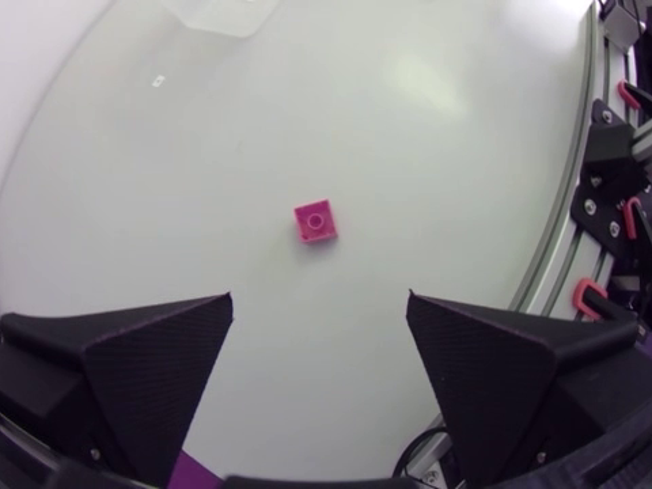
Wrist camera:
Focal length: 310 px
Q1. Range to the surface at column 550, row 57? I need it in m. Reply in plain English.
A1. Seen from the camera, the surface at column 550, row 57 lies at a depth of 0.266 meters.

Q2. How far is the surface at column 342, row 234 from where the picture was taken? I need it in m. Reply in plain English.
A2. The distance between the lens and the surface at column 342, row 234 is 0.284 meters.

Q3. I want to know how far the surface at column 505, row 256 is from the camera. I need it in m. Reply in plain English.
A3. The camera depth at the surface at column 505, row 256 is 0.260 meters.

Q4. Compute the depth of the surface at column 351, row 421 in camera coordinates. I need it in m. Reply in plain English.
A4. The camera sees the surface at column 351, row 421 at a depth of 0.265 meters.

Q5. Can you tell how far the surface at column 230, row 393 is from the camera? I need it in m. Reply in plain English.
A5. The surface at column 230, row 393 sits 0.284 meters from the camera.

